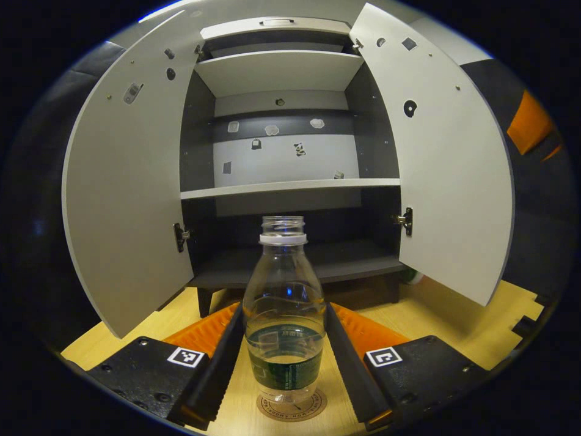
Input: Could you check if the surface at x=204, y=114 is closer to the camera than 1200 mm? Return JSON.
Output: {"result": true}
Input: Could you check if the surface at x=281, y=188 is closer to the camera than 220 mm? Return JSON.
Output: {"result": false}
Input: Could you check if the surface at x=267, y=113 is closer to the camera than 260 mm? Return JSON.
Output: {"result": false}
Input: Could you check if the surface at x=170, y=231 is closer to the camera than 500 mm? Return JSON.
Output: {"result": true}
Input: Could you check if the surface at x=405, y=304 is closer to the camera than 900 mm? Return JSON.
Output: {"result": true}
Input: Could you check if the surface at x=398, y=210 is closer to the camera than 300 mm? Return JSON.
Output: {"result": false}
